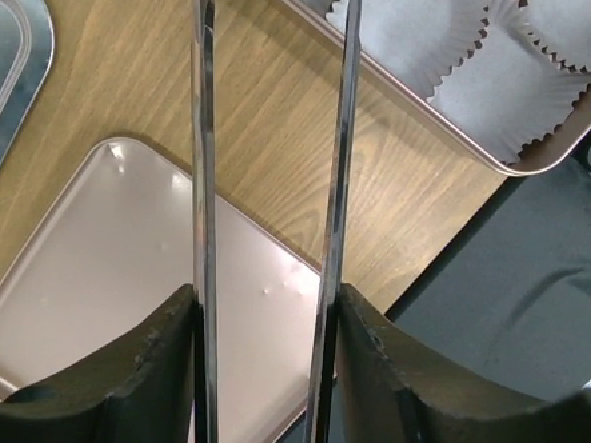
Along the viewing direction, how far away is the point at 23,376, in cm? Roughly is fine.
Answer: I'd estimate 31 cm.
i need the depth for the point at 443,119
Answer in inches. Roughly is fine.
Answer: About 9 in.
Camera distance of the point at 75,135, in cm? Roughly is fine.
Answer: I'd say 28 cm.
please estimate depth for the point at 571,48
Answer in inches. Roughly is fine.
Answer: The camera is 10 in from the point at 571,48.
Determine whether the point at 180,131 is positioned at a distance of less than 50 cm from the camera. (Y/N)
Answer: Y
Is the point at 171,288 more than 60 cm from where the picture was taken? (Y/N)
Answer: N
